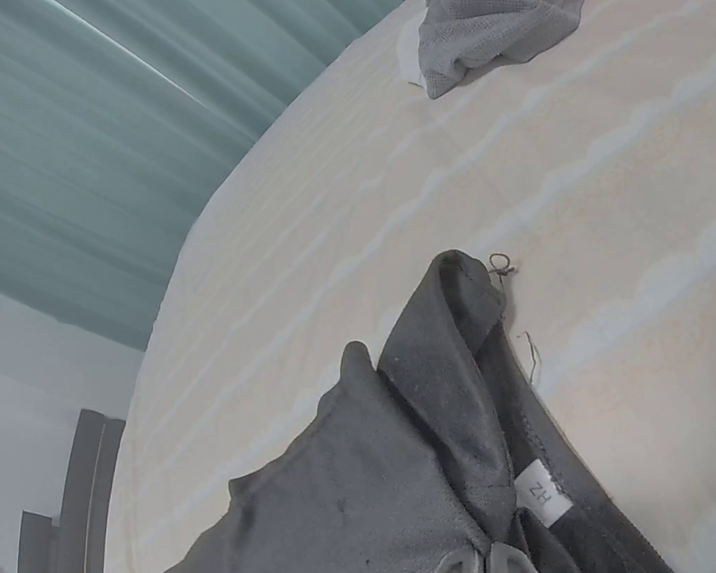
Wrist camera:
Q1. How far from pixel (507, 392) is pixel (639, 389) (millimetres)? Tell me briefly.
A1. Measured point to point, pixel (639, 389) and pixel (507, 392) are 46 millimetres apart.

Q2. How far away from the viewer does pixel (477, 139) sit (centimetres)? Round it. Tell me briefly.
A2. Relative to the camera, pixel (477, 139) sits at a depth of 23 centimetres.

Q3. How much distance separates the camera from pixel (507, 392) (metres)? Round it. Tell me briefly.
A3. The estimated depth of pixel (507, 392) from the camera is 0.12 metres.

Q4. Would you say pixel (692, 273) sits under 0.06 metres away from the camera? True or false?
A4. False

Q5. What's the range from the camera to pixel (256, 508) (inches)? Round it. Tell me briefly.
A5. Looking through the camera, pixel (256, 508) is about 8 inches away.

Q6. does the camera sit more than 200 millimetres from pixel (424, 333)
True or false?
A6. False

